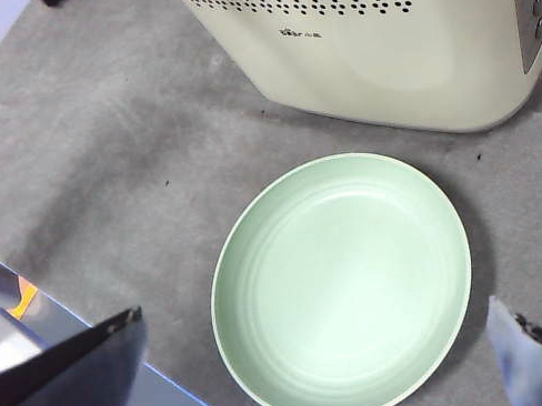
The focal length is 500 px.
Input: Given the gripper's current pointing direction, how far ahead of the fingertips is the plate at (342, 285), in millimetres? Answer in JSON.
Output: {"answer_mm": 220}
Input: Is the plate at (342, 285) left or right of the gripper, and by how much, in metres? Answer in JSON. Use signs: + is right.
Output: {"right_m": 0.015}
